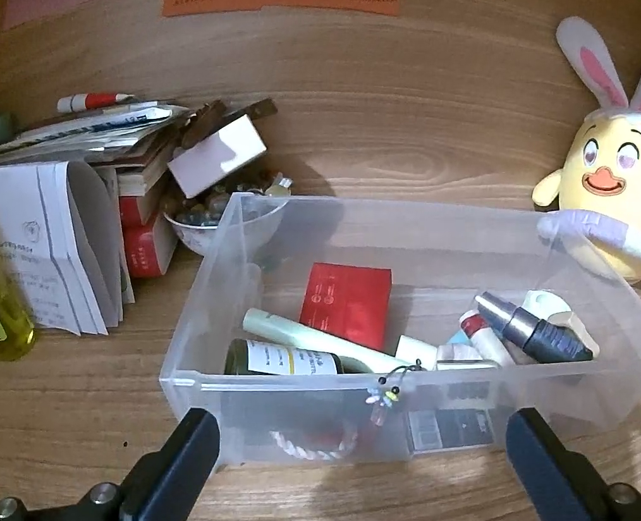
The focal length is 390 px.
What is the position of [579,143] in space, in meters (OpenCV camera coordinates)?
(0.260, -0.130, 0.324)

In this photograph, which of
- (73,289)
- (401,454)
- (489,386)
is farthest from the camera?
(73,289)

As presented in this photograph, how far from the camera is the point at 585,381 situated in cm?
14.2

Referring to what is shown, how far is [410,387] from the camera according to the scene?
0.135m

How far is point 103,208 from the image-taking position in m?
0.241

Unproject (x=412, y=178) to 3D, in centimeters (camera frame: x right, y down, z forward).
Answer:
(9.3, -8.6, 38.8)

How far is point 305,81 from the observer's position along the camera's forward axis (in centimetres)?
32.8

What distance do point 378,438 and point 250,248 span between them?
0.559ft

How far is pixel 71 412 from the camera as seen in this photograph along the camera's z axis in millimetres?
197

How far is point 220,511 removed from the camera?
0.156 meters

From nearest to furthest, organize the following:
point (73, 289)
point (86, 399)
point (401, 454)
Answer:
1. point (401, 454)
2. point (86, 399)
3. point (73, 289)

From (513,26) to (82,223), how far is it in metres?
0.406

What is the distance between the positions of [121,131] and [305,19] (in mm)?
185

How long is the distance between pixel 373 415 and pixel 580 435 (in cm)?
14.7

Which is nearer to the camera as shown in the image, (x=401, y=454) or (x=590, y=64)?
(x=401, y=454)

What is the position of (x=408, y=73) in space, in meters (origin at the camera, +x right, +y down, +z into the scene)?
(0.077, -0.179, 0.330)

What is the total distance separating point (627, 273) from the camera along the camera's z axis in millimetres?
282

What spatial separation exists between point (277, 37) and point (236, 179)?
0.437 feet

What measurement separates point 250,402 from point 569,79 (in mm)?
435

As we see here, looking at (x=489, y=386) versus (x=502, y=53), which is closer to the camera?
(x=489, y=386)

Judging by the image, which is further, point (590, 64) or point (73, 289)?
point (590, 64)

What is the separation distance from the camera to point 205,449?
0.091 meters

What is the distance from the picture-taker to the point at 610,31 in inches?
11.33
